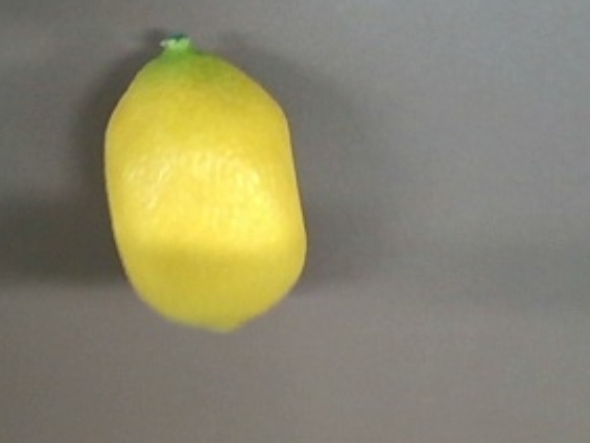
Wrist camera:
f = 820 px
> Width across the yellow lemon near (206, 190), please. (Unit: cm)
5.5cm
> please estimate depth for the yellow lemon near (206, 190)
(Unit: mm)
227mm
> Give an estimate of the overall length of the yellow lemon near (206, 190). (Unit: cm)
9.3cm
